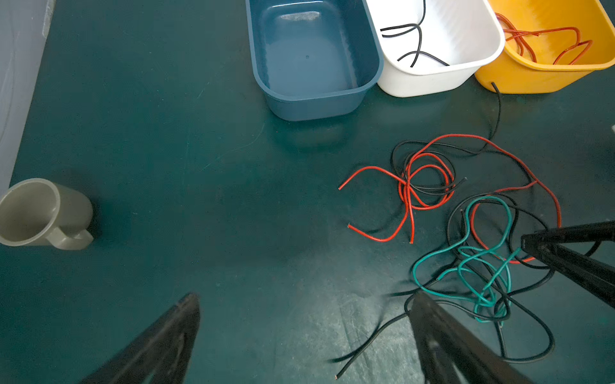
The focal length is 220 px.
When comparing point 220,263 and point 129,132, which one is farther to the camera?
point 129,132

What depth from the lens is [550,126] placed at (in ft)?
1.06

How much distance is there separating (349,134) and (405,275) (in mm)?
188

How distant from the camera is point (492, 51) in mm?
283

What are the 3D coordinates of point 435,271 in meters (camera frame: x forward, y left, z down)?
(0.263, -0.162, 0.099)

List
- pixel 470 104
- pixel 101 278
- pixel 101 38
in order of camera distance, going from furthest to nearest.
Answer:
pixel 101 38, pixel 470 104, pixel 101 278

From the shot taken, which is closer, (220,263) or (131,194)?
(220,263)

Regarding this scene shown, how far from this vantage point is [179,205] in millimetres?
282

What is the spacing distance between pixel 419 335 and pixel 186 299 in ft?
0.32

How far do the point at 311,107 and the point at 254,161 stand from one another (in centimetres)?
10.3

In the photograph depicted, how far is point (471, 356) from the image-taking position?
0.06 metres

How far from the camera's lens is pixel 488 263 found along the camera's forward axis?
0.26 m

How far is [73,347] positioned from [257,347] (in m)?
0.20

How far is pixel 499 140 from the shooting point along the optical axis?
0.31 meters

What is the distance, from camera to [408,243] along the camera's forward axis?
272 millimetres

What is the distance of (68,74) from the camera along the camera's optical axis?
1.111 ft

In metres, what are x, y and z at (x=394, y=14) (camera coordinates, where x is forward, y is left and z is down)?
(0.375, -0.159, -0.278)
